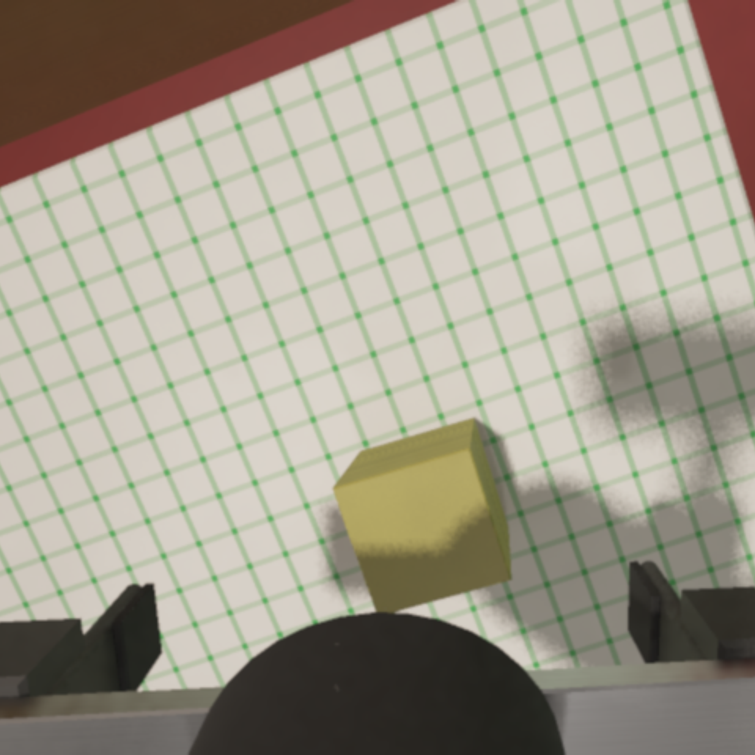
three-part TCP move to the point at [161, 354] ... Left: 3.6 inches; up: 1.7 inches; forward: 4.3 inches
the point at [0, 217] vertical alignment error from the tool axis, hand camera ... Up: 3.6 inches
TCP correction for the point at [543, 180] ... Right: 1.9 inches; up: 4.1 inches
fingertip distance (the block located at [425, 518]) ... 2.2 inches
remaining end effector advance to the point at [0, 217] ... 4.6 inches
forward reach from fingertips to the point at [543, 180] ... 3.9 inches
